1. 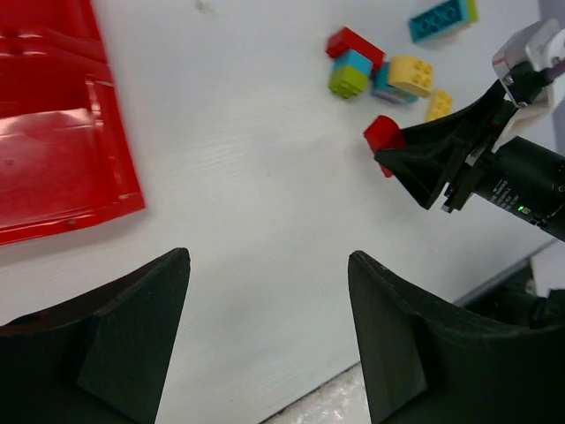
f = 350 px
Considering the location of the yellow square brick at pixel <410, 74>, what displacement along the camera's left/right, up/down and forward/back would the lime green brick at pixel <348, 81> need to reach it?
Right: 7.3 cm / up: 1.2 cm / forward: 0.8 cm.
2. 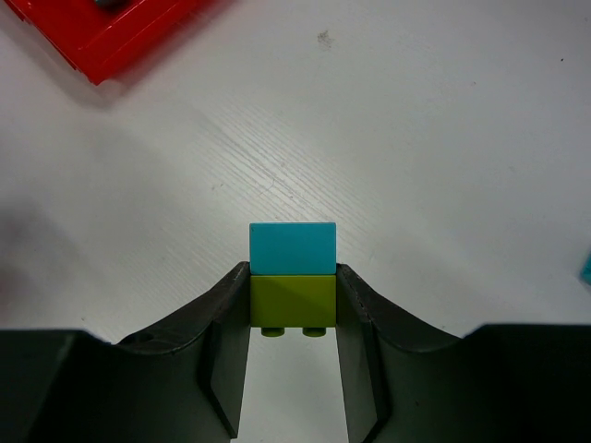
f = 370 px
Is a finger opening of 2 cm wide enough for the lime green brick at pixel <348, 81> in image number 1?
No.
